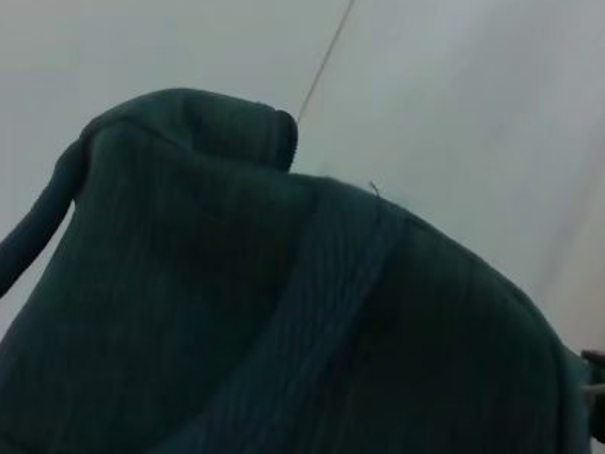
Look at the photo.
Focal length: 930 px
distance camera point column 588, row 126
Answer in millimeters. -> About 1169 mm.
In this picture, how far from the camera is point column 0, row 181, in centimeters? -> About 48.1 cm.
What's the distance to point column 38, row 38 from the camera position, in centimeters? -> About 46.8 cm.
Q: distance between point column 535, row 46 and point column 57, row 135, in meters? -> About 0.602 m.
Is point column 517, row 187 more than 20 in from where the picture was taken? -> Yes.
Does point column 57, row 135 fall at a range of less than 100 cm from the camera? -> Yes.
